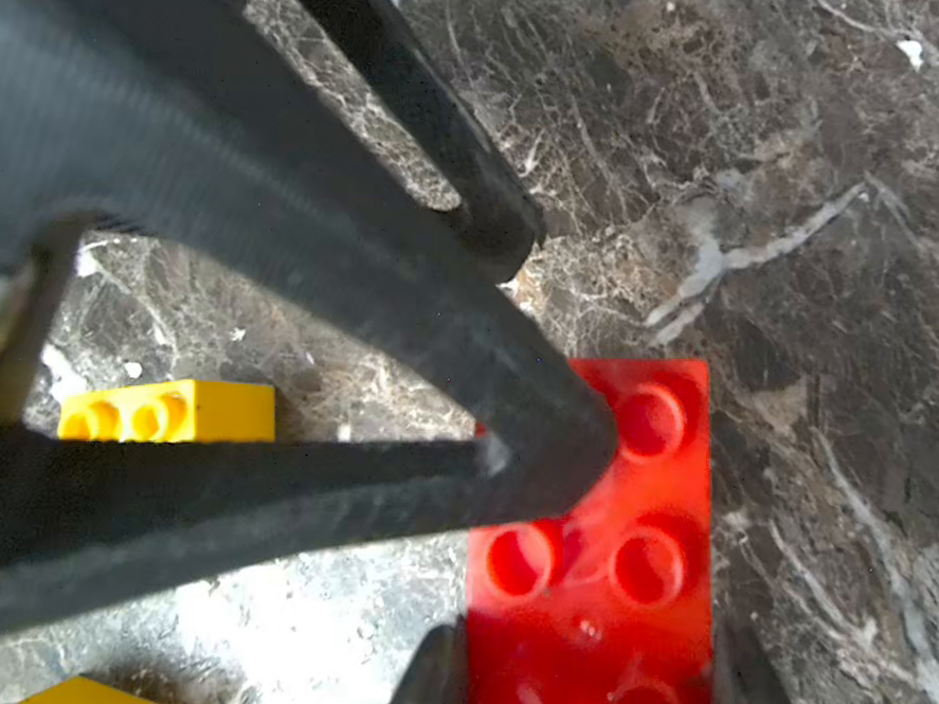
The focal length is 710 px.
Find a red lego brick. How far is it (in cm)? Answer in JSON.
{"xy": [589, 595], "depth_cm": 8.7}
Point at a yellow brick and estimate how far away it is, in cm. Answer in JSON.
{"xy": [165, 410], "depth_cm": 15.9}
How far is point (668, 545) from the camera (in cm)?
8.6
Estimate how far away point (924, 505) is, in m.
0.183
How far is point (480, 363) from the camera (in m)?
0.070
